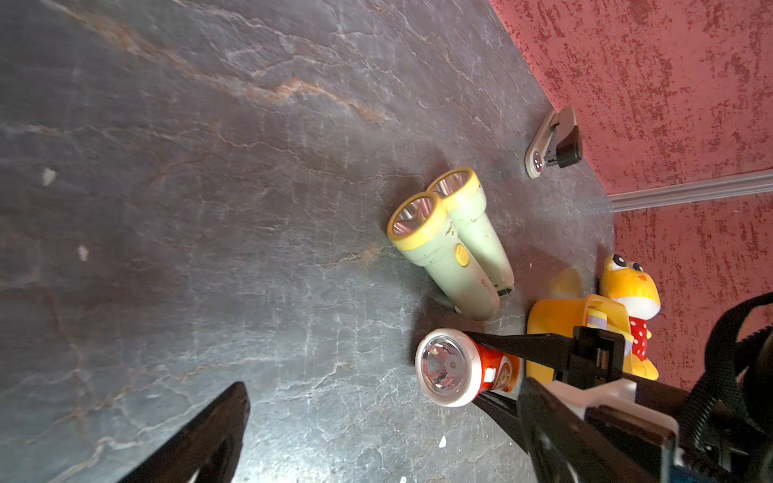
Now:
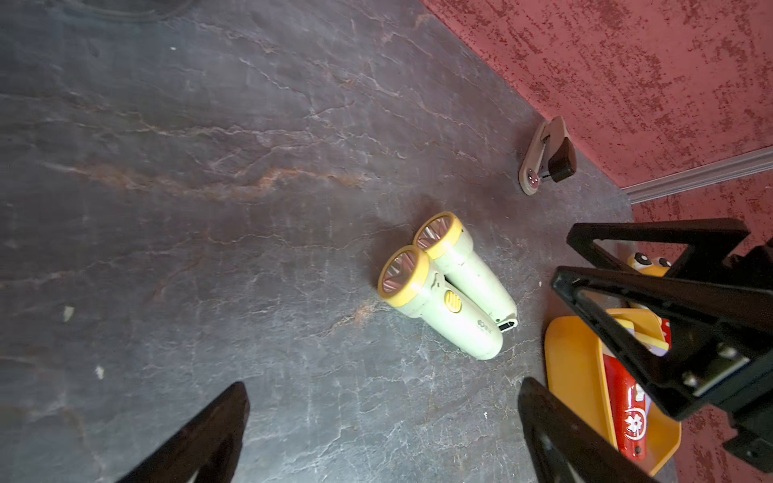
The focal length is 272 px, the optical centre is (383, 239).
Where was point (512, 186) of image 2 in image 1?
[518, 165]
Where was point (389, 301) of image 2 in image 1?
[398, 244]
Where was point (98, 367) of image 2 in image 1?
[81, 247]
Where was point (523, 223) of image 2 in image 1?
[524, 204]
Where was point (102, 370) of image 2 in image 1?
[85, 250]
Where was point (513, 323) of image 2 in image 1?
[510, 290]
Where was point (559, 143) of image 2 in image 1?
[567, 131]
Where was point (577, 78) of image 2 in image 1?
[592, 72]
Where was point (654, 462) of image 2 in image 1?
hidden
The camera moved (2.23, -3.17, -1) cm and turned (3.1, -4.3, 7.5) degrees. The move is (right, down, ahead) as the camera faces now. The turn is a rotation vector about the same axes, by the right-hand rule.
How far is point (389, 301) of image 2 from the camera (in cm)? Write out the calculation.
In image 1: (398, 244)
Lens distortion: small
Without the rotation = (398, 244) rotated by (-3.1, 4.3, -7.5) degrees = (420, 255)
Disparity in y = 255 - 301 = -46 px
Pixels from centre = 255 - 239 = 16 px
Depth = (focal length * move down - pixels from centre * move ahead) / disparity = (272 * (-3.17) - 16 * (-1)) / (-46) = (-862.24 - (-16)) / (-46) = -846.24 / (-46) = 18.4 cm
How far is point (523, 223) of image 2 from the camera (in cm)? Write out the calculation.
In image 1: (524, 204)
Lens distortion: small
Without the rotation = (524, 204) rotated by (-3.1, 4.3, -7.5) degrees = (545, 198)
Disparity in y = 198 - 223 = -25 px
Pixels from centre = 198 - 239 = -41 px
Depth = (focal length * move down - pixels from centre * move ahead) / disparity = (272 * (-3.17) - (-41) * (-1)) / (-25) = (-862.24 - 41) / (-25) = -903.24 / (-25) = 36.1 cm
